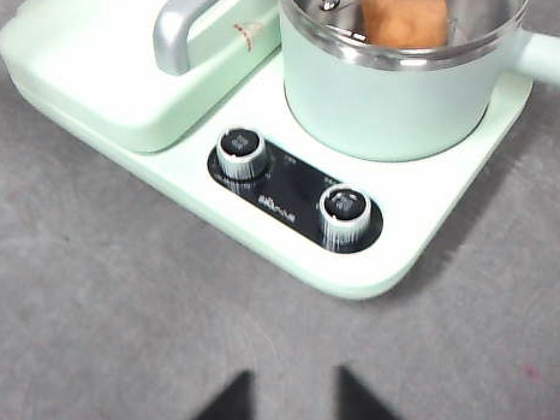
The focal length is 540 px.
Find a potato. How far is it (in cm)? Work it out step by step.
Position in the image: (404, 12)
Edge pixels: (362, 9), (446, 9)
Size in pixels = 446 - 362 = 84 px
True size ≈ 5.4 cm
Depth = focal length × true size / size in pixels = 540 × 5.4 / 84 = 34.7 cm
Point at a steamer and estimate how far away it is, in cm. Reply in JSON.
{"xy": [391, 96], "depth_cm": 32.5}
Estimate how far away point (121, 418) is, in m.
0.348
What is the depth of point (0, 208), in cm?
43.1
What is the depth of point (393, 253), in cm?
34.1
